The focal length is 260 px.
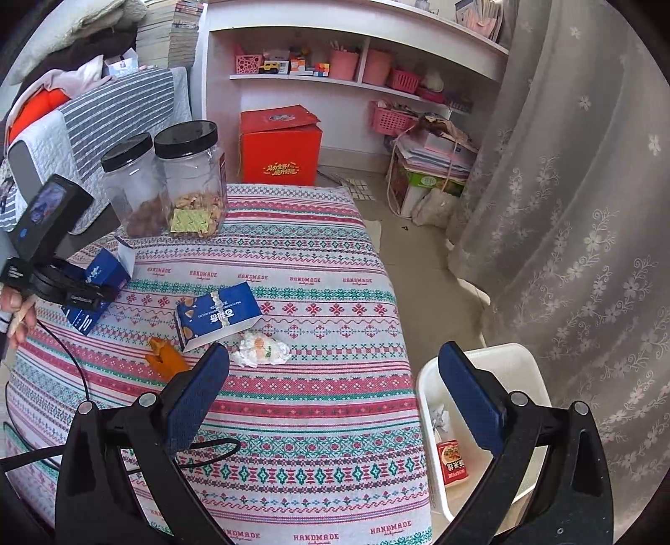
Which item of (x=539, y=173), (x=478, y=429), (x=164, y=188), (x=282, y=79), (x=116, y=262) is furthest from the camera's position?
(x=282, y=79)

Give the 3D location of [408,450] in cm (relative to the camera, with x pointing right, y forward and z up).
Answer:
(7.6, 21.4, -18.4)

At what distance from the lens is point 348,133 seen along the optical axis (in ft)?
3.632

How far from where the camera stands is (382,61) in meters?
0.725

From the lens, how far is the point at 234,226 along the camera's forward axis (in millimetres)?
405

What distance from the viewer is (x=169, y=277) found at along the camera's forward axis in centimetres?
31.4

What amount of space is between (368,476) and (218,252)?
344 millimetres

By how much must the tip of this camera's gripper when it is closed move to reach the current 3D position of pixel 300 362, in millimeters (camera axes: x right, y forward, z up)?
(-41, 145, -61)

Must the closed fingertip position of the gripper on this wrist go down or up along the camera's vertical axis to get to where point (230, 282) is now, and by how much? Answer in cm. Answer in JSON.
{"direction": "up", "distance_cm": 2.4}

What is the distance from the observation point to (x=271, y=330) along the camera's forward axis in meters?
0.293

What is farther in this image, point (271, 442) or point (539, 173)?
point (539, 173)

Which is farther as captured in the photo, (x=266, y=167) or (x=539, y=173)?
(x=266, y=167)

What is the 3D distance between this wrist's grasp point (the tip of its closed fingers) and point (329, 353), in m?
0.165

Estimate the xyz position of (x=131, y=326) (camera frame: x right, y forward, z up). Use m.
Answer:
(-0.264, 0.252, -0.069)

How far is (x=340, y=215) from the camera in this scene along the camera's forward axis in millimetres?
464

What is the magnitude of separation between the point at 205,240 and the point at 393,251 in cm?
62.1

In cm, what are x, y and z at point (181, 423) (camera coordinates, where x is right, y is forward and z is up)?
(-5.0, 6.3, -4.9)

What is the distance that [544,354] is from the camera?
456mm

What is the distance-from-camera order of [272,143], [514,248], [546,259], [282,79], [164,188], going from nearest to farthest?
[164,188]
[546,259]
[514,248]
[272,143]
[282,79]

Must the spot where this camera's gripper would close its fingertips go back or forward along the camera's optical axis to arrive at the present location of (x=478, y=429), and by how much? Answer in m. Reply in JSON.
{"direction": "back", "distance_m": 0.062}

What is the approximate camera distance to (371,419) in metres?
0.238

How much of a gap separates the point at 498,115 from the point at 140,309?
0.939m

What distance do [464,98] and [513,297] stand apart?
84.3 cm

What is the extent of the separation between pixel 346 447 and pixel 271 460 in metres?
0.075

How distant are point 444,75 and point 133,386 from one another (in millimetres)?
1251

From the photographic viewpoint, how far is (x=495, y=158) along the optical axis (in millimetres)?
600

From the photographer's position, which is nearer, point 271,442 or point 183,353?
point 271,442
